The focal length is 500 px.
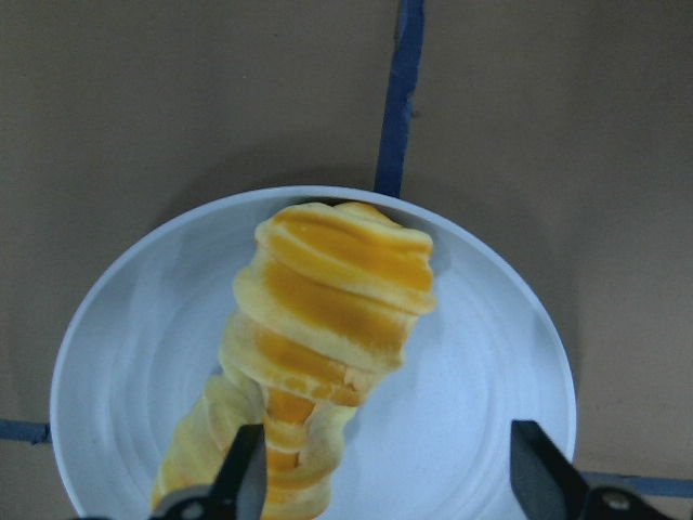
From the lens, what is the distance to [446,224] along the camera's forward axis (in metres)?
0.17

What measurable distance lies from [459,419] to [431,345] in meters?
0.04

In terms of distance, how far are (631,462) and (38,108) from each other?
0.950 ft

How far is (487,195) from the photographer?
0.20m

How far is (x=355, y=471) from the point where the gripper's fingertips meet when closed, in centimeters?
7.6

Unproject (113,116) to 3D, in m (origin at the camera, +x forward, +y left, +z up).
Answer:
(0.186, 0.087, 0.053)

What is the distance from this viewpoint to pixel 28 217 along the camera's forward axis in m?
0.20

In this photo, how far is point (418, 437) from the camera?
0.22 m

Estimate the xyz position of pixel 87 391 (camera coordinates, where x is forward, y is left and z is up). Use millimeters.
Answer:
(194, 101, -51)

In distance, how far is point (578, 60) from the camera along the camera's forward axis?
182mm

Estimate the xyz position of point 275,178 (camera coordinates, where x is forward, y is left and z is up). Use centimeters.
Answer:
(19.2, 2.8, 3.1)

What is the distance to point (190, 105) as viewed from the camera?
185mm

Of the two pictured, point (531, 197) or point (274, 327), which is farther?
point (531, 197)

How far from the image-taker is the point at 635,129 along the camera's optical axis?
7.43 inches

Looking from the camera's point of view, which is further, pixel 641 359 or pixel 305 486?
pixel 641 359

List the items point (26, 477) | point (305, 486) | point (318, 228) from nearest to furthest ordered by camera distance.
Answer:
point (318, 228)
point (305, 486)
point (26, 477)

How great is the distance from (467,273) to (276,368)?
0.259ft

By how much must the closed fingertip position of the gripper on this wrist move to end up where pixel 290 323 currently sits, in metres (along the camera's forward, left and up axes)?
(-0.002, 0.030, 0.038)

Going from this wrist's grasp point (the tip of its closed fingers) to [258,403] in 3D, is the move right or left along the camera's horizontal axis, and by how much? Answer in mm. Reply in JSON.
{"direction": "left", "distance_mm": 42}

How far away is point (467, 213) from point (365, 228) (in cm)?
5.8

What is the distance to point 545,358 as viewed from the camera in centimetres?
19.1

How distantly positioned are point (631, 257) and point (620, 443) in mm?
88

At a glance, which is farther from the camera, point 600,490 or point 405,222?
point 405,222

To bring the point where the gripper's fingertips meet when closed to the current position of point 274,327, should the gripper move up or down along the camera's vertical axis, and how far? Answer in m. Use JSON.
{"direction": "up", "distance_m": 0.036}

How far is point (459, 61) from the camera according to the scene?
0.595ft

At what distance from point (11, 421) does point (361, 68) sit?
0.21m

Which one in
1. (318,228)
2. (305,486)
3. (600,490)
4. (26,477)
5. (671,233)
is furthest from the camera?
(26,477)
